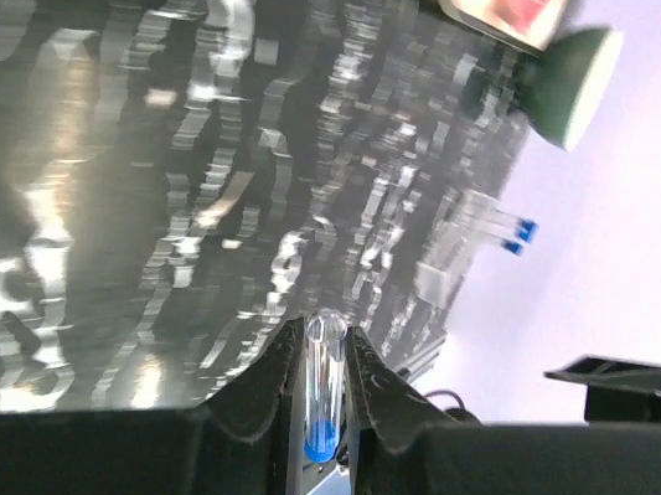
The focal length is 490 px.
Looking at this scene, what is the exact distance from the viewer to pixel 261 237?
0.28 m

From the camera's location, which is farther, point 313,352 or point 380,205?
point 380,205

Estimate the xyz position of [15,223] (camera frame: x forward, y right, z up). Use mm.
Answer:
(157, -103, 8)

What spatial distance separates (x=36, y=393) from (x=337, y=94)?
0.698 feet

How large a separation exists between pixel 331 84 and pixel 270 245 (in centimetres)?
9.8

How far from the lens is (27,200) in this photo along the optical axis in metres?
0.16

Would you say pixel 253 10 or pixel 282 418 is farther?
pixel 253 10

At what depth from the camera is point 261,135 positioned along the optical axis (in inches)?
9.54

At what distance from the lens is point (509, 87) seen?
23.11 inches

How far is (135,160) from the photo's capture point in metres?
0.19

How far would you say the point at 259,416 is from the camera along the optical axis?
0.240ft

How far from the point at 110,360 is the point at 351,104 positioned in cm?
19.8

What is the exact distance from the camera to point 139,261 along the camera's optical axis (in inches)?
8.19

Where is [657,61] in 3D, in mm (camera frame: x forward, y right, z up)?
(738, 499, 283)

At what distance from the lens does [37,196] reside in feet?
0.53

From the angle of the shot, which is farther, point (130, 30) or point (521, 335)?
point (521, 335)

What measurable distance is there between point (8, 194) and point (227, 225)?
0.11 metres
